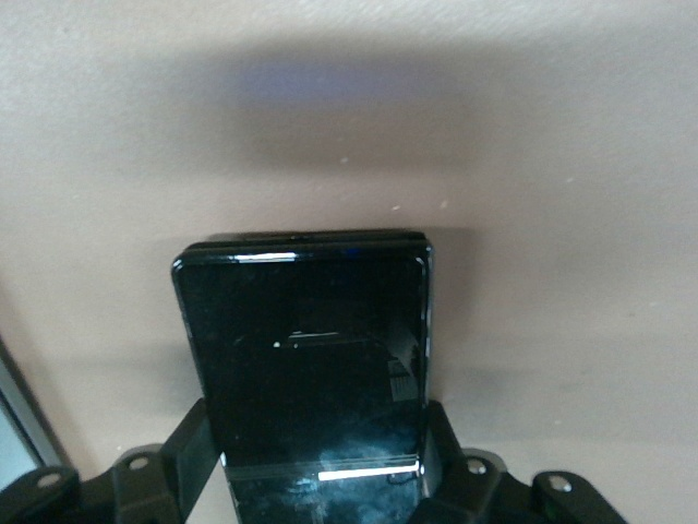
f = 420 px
Camera-to-point (362, 441) range, in meters? A rough figure will do.
=> 0.14
Could you check which is nearer to the camera, the black phone seen at (311, 360) or point (616, 153)?
=> point (616, 153)
Which is the far one, point (57, 390) or point (500, 186)?
=> point (57, 390)
So how far away from us is point (361, 84) in this picture, in meters? A rough figure will do.
=> 0.10
